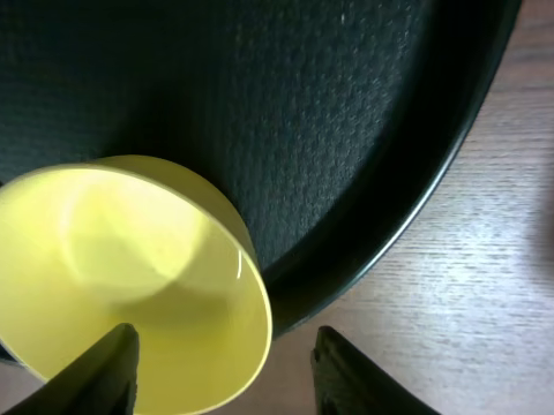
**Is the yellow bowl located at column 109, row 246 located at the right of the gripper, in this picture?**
no

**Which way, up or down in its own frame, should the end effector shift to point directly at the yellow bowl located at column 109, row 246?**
down

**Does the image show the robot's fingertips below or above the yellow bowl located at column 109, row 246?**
below

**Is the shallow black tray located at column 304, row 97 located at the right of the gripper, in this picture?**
yes

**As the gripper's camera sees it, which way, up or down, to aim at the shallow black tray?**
up

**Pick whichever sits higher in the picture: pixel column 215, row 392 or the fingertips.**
the fingertips

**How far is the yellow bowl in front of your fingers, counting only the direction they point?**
8.5 cm

